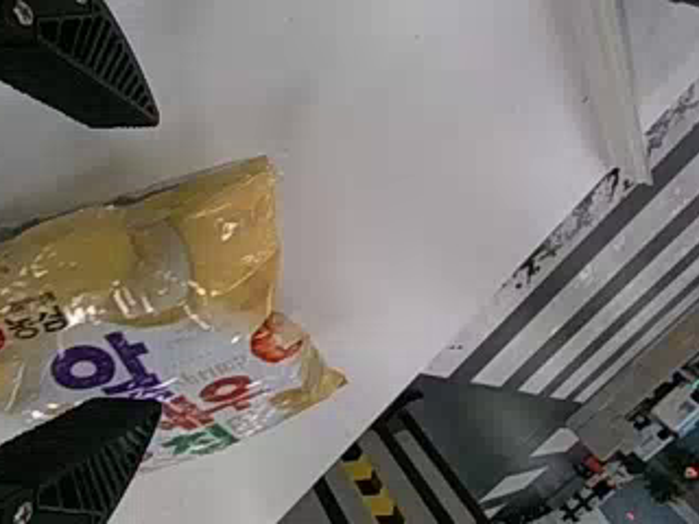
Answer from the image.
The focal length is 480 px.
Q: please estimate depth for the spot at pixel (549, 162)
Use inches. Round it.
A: About 18 in.
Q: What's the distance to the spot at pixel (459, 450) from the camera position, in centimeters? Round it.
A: About 408 cm.
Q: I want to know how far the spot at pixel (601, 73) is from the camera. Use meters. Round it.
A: About 0.37 m.
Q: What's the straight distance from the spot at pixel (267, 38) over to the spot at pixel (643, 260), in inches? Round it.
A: About 148 in.
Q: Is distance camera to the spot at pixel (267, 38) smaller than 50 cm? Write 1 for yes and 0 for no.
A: 1
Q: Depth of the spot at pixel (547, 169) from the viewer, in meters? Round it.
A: About 0.45 m.
